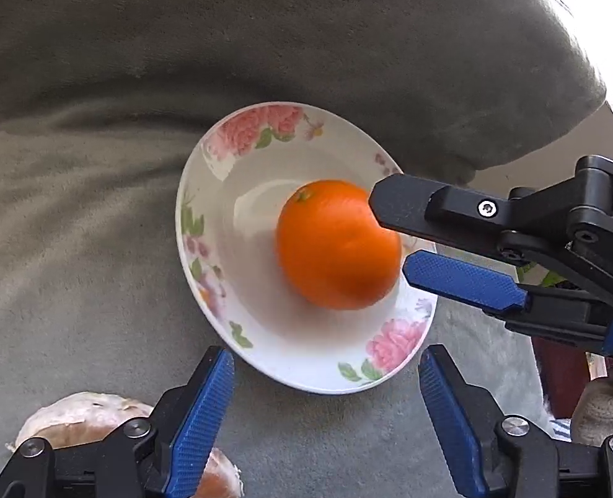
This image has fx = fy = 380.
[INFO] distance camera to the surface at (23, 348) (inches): 5.4
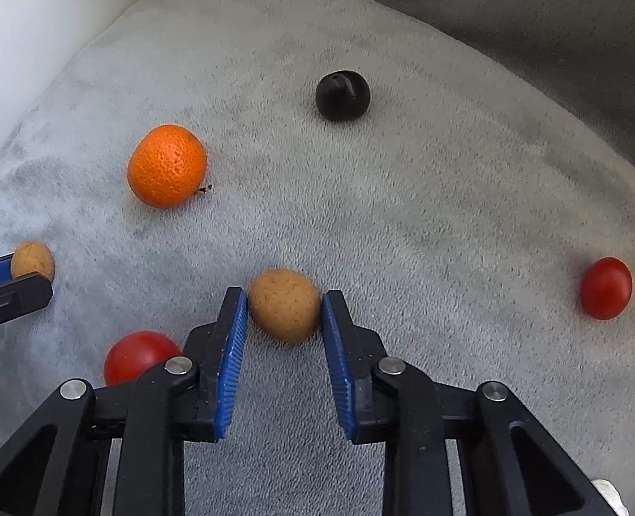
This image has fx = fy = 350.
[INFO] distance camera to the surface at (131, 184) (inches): 5.2
